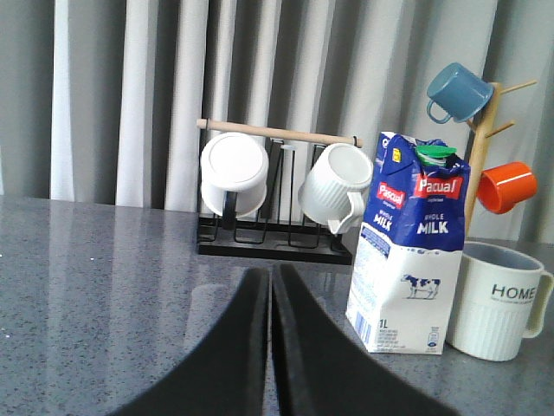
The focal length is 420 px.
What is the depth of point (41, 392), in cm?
29.2
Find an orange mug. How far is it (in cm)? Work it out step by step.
Location: (508, 184)
Edge pixels: (494, 168), (516, 202)
Size in pixels = √((516 - 494)² + (202 - 168)²) = 40 px
Actual size ≈ 6.3 cm
Depth = focal length · actual size / size in pixels = 420 · 6.3 / 40 = 66.2 cm
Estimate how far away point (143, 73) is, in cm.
68.6
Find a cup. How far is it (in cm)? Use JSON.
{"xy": [505, 286], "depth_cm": 37.9}
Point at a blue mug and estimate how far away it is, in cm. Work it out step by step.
Location: (460, 93)
Edge pixels: (432, 82), (477, 112)
Size in pixels = √((477 - 432)² + (112 - 82)²) = 54 px
Actual size ≈ 8.5 cm
Depth = focal length · actual size / size in pixels = 420 · 8.5 / 54 = 66.1 cm
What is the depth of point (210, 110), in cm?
72.4
